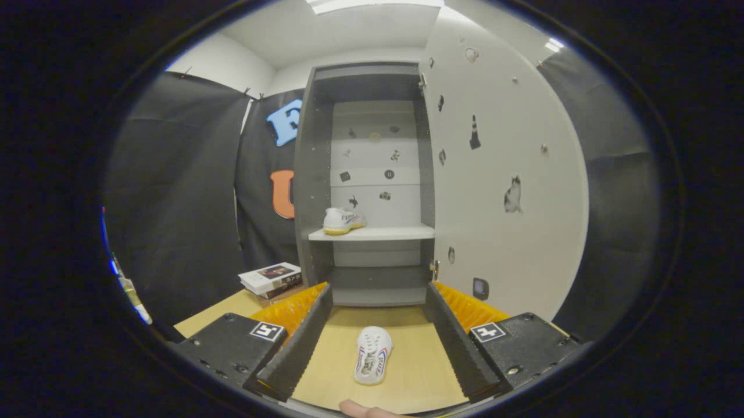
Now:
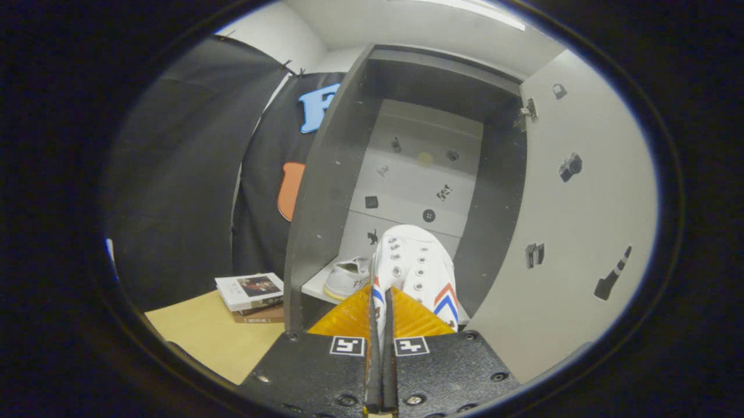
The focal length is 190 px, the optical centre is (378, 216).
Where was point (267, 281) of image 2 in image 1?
[282, 268]
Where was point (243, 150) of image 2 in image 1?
[232, 172]
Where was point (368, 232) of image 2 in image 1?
[349, 199]
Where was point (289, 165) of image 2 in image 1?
[275, 174]
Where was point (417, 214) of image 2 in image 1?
[380, 176]
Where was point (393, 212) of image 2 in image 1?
[362, 179]
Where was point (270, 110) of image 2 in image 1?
[245, 134]
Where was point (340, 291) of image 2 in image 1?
[334, 225]
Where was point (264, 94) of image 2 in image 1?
[235, 121]
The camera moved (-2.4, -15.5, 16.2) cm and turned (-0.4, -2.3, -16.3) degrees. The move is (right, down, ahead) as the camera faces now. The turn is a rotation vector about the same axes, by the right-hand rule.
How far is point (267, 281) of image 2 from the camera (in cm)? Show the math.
Same point in image 1: (282, 268)
Lens distortion: too large to triangulate
Depth ≈ 58.5 cm
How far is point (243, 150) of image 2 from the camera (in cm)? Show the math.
Same point in image 1: (232, 172)
Lens distortion: too large to triangulate
Depth ≈ 78.8 cm
